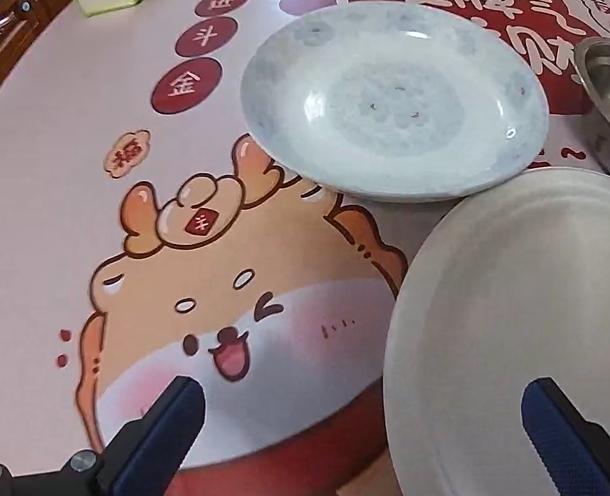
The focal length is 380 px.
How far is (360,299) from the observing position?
17.2 centimetres

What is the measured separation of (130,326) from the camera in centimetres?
18.0

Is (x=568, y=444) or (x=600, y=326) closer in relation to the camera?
(x=568, y=444)

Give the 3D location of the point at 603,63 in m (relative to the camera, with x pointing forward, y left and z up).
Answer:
(0.186, -0.205, 0.140)

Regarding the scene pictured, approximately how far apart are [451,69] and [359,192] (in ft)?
0.431

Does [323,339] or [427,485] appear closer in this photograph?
[427,485]

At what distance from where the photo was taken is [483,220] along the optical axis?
0.166 metres

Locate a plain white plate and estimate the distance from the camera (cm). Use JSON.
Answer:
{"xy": [559, 349], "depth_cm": 14.9}

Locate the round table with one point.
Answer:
[20,224]

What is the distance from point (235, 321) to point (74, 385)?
101mm

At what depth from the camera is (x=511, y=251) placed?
17.3 cm

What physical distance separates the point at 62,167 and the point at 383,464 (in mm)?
281

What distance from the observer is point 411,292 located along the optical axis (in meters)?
0.153

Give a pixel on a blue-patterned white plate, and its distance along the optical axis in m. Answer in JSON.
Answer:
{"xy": [393, 100], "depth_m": 0.220}

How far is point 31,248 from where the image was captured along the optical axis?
0.696 feet

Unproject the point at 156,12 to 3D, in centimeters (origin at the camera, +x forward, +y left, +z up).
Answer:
(33.1, 16.8, 25.2)

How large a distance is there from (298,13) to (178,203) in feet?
0.672

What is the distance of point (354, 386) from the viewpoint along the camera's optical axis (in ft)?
0.511

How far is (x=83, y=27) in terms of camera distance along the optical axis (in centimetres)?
35.5

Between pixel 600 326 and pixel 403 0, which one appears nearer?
pixel 600 326
